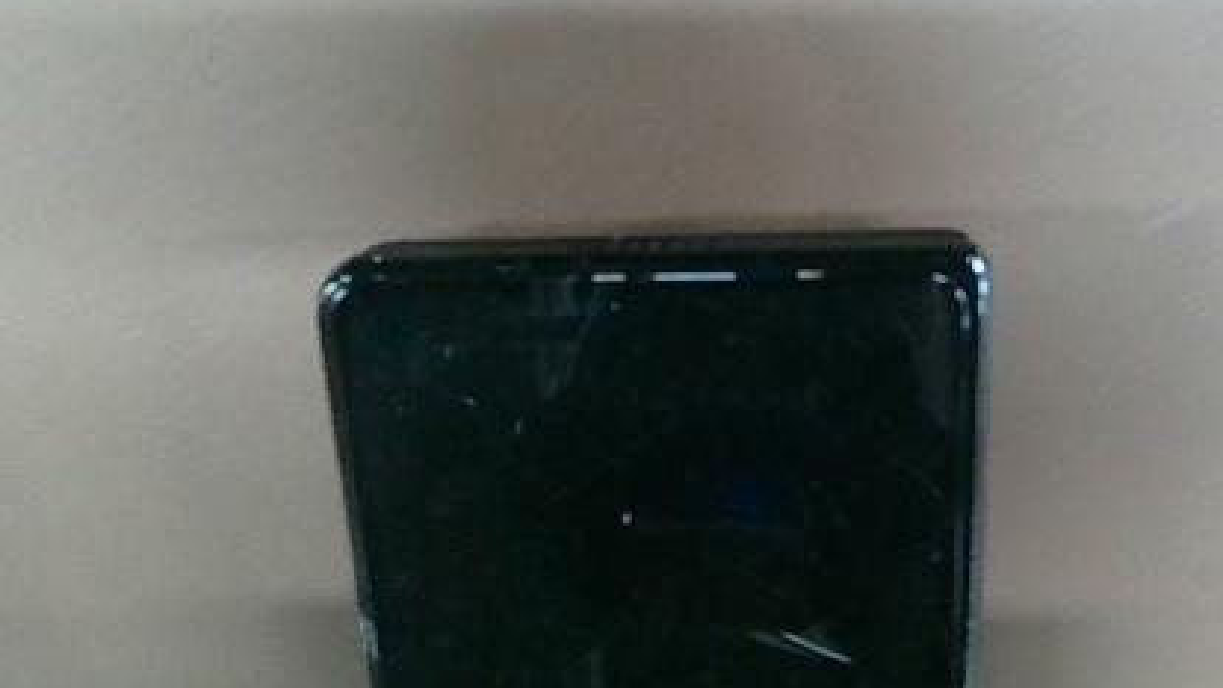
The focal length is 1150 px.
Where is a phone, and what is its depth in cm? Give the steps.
Pixel: (660, 473)
Edge pixels: (367, 640), (970, 640)
Size in the image = 970 - 367 = 603 px
Physical size ≈ 6.7 cm
Depth = focal length × physical size / size in the image = 1150 × 6.7 / 603 = 12.8 cm
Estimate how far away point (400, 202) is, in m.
0.15
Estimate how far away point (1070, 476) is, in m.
0.16
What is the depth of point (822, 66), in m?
0.15
